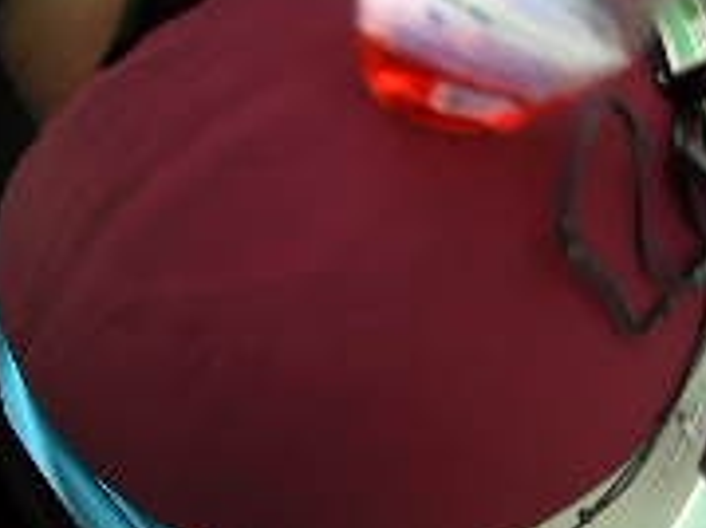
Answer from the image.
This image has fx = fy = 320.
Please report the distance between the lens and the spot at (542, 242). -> 15.4 cm.
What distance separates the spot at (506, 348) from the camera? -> 15.8 cm.
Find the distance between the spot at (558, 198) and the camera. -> 15.1 cm.
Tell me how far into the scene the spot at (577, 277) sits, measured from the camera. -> 15.1 cm.
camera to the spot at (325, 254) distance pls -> 15.3 cm.
